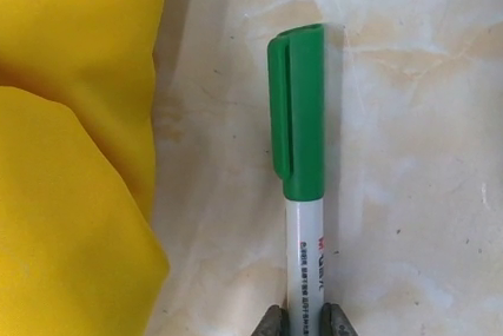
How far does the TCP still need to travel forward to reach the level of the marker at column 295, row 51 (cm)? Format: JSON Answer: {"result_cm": 3.0}
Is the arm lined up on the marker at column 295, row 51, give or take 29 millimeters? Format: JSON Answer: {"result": false}
